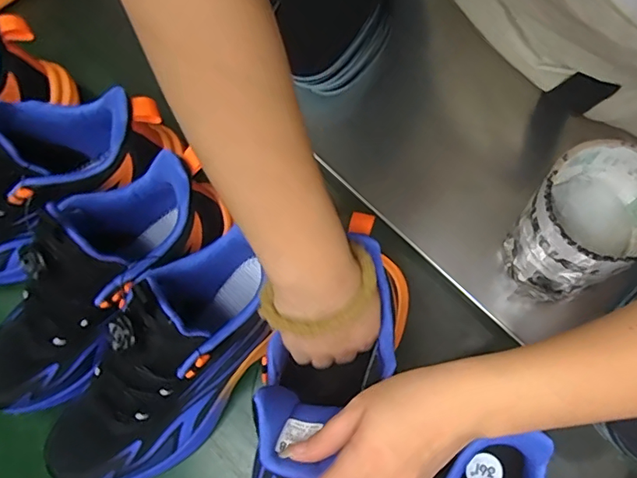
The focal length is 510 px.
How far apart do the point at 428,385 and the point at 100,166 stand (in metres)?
0.314

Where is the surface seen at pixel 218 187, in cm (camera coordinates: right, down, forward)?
(-4.8, -2.4, 25.6)

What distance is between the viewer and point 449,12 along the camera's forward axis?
51.9 centimetres

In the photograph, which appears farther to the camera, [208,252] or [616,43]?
[208,252]

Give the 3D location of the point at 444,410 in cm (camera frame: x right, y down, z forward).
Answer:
(6.9, 9.4, 26.6)

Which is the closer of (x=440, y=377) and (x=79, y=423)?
(x=440, y=377)

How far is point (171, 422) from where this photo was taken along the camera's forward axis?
0.397m

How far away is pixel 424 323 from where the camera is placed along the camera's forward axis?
43.5 cm

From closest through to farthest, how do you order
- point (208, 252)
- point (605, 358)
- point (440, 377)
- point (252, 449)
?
point (605, 358) → point (440, 377) → point (208, 252) → point (252, 449)

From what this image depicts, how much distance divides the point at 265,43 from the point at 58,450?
13.82 inches

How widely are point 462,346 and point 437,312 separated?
36 millimetres

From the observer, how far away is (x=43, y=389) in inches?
16.80

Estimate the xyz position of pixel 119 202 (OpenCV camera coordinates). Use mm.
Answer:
(-156, -27, 422)

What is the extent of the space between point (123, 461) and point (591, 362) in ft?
1.131

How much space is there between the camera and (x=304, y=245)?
27.6 centimetres

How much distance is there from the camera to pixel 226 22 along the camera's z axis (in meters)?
0.226

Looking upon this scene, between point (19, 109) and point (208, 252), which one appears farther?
point (19, 109)

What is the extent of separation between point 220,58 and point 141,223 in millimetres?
273

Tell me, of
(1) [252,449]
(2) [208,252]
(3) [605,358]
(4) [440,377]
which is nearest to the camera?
(3) [605,358]

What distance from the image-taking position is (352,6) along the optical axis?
551 millimetres

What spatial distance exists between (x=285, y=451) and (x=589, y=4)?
0.286 metres

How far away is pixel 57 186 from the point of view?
1.396ft

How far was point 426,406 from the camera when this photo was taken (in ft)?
0.882
